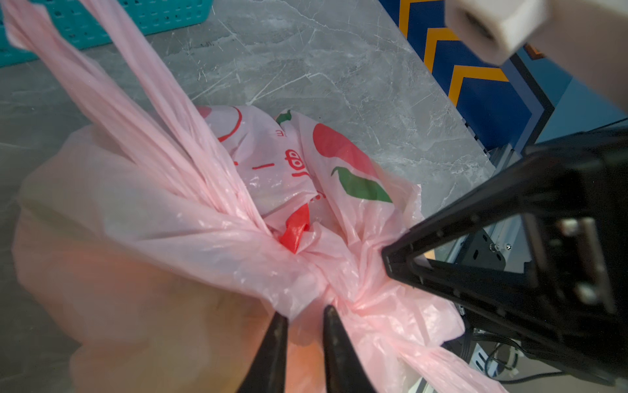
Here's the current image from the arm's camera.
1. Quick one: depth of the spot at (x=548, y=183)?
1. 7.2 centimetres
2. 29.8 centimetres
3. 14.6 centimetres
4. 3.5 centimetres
1
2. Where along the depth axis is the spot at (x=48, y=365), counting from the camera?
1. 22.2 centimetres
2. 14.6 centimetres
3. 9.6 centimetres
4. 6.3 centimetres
2
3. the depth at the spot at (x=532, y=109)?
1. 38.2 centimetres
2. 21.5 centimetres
1
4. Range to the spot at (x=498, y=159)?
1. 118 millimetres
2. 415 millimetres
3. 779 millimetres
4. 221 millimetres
2
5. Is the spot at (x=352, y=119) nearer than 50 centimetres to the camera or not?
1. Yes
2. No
1
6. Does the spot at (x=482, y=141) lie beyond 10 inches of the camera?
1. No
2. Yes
2
